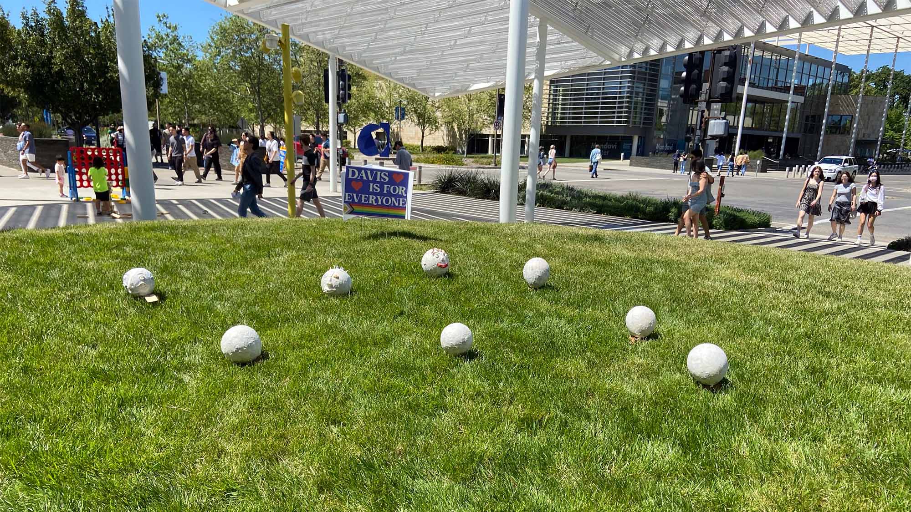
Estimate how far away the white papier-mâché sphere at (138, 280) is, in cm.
478.5
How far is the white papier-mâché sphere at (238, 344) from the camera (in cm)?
382.0
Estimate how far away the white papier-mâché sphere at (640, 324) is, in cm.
445.3
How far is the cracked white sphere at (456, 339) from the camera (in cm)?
404.7
